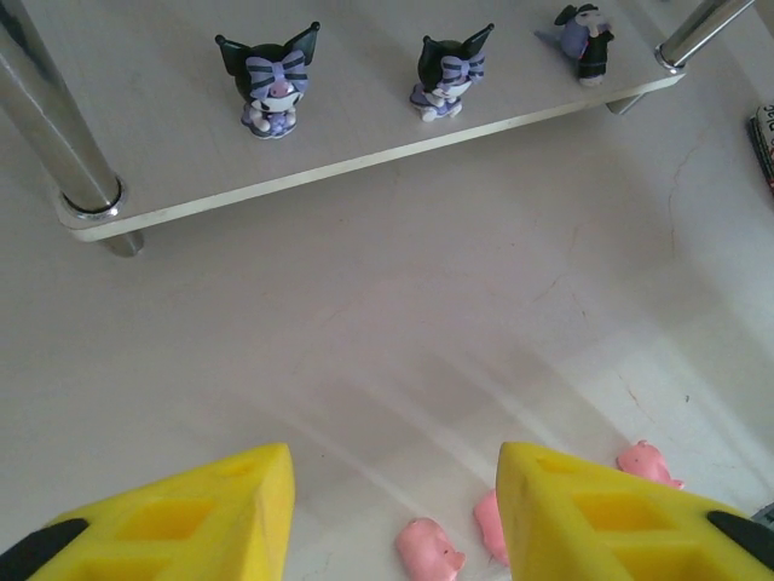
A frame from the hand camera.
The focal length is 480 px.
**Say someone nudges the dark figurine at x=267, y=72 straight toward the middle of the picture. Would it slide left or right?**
right

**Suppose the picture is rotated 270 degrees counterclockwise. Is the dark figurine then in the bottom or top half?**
top

